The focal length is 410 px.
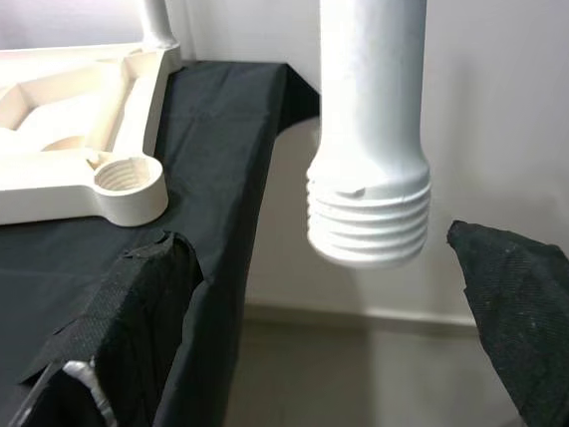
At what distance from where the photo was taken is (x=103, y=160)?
35.5 centimetres

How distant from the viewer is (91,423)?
62 mm

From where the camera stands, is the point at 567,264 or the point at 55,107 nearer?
the point at 567,264

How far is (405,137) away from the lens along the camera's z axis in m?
0.160

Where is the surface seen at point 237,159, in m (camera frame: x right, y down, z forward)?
(-0.047, -0.055, 0.413)

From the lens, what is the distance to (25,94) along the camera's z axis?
0.507m

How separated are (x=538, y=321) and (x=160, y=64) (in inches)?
22.02

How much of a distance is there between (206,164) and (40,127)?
0.196 m

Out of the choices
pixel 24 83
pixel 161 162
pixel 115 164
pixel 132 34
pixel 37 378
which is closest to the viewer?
pixel 37 378

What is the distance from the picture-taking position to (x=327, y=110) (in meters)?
0.164

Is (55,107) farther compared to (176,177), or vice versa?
(55,107)

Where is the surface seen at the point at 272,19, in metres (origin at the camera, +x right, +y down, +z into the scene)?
(-0.018, -0.287, 0.599)

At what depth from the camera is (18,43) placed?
2.096ft

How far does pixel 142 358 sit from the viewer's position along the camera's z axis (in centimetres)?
7.2

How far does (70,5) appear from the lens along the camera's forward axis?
1.975 ft

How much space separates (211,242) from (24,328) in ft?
0.436

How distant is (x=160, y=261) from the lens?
0.084 m

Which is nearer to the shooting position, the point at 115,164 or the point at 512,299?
the point at 512,299

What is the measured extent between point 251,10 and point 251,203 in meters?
0.356

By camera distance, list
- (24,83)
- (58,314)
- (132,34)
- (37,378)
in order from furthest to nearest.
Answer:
(132,34) > (24,83) > (58,314) > (37,378)

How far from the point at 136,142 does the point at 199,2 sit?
314 mm

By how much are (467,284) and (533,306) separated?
24 millimetres

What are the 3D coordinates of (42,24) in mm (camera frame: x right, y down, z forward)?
(-366, -286, 620)
